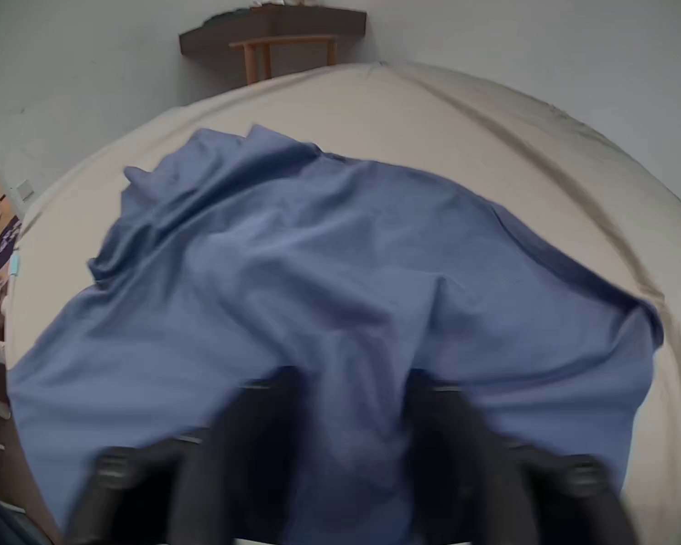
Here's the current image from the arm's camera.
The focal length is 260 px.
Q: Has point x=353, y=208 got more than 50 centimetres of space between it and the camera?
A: No
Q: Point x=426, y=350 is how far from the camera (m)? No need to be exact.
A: 0.14 metres
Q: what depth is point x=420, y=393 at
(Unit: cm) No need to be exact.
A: 11 centimetres
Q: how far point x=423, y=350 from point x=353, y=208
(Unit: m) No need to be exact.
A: 0.13 metres
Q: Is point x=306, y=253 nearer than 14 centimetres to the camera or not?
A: No
